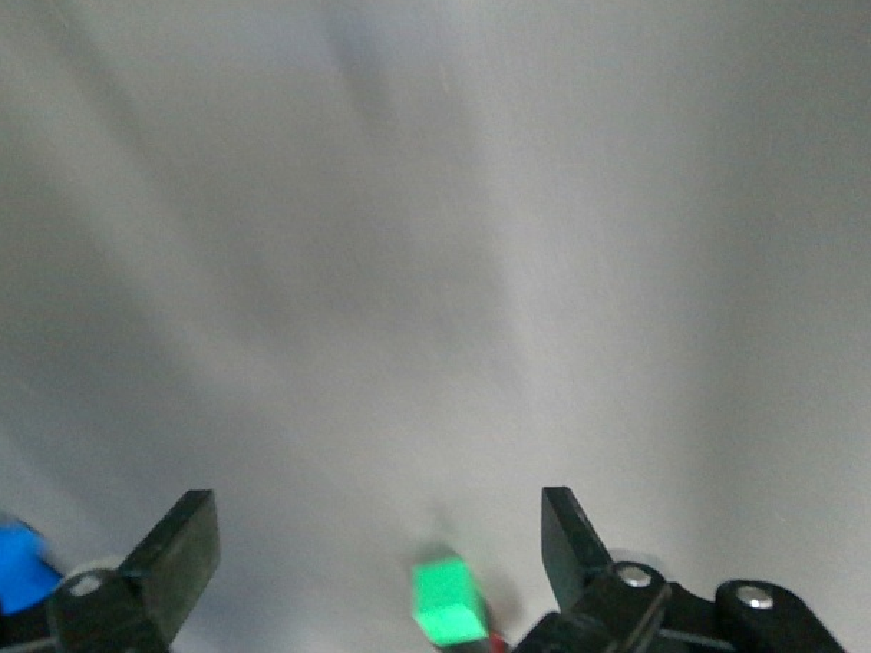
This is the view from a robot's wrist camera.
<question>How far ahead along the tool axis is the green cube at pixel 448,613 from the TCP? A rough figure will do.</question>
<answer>approx. 17 centimetres</answer>
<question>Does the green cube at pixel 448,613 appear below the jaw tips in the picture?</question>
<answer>yes</answer>
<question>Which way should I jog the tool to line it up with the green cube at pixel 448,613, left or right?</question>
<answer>right</answer>
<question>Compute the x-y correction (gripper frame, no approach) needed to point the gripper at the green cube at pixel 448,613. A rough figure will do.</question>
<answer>right: 3 centimetres, down: 14 centimetres</answer>
